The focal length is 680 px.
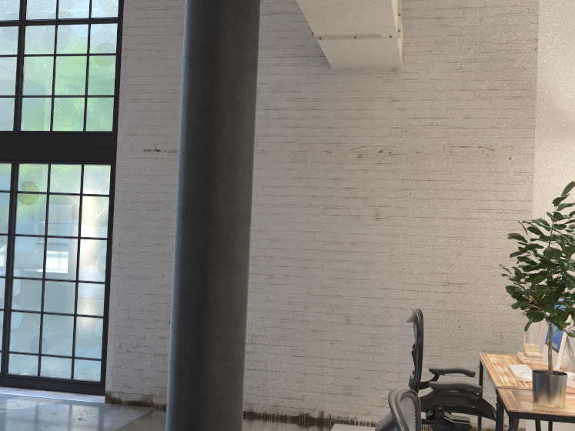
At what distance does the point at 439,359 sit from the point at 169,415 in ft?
7.41

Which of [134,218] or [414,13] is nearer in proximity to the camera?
[414,13]

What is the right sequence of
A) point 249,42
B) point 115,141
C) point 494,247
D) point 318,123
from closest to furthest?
point 249,42, point 494,247, point 318,123, point 115,141

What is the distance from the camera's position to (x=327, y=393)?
5.71 metres

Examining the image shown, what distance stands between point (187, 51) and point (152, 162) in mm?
1690

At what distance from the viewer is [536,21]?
555 centimetres

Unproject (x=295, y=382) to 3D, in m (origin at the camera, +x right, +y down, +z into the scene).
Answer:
(0.07, 1.42, 5.78)

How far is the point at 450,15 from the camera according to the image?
18.7 feet

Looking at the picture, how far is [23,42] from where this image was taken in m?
6.86

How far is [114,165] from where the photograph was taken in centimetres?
652

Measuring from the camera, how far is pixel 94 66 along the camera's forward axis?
670cm

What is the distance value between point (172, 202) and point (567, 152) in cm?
335

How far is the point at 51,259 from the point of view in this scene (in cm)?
667

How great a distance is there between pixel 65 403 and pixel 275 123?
10.2 feet

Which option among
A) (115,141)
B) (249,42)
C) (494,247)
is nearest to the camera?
(249,42)

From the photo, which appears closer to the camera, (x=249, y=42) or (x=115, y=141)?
(x=249, y=42)

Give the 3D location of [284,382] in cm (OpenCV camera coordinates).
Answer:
(-3, 142, 580)

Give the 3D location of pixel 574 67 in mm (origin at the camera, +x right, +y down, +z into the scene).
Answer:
(2289, -1180, 5471)

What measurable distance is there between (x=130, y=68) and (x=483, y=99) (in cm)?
313

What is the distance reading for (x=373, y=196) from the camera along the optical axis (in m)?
5.74

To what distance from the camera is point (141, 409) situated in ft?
19.5

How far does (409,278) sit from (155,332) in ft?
7.49
